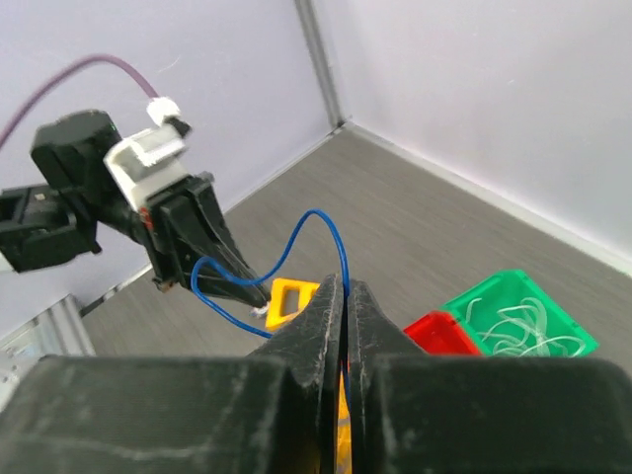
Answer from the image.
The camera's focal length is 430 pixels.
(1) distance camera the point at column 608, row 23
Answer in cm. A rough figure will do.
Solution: About 46cm.
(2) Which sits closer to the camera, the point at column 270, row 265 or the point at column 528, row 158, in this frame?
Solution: The point at column 528, row 158 is closest.
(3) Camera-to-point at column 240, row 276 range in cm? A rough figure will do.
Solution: The depth is 40cm.
